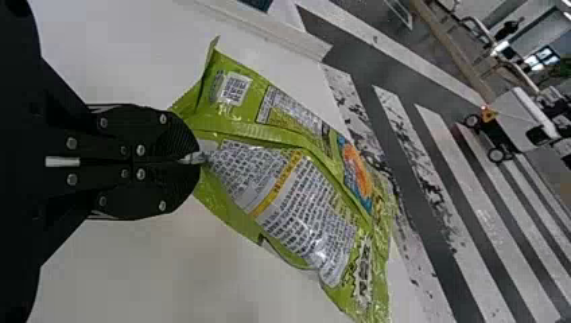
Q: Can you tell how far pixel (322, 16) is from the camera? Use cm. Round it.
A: 305 centimeters
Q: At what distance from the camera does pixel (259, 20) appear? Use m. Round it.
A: 0.57 meters
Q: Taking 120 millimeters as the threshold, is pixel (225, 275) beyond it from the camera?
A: Yes
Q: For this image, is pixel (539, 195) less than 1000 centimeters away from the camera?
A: Yes
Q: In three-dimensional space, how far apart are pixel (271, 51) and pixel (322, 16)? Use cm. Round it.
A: 282 centimeters
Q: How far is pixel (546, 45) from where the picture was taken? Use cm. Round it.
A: 1115 centimeters
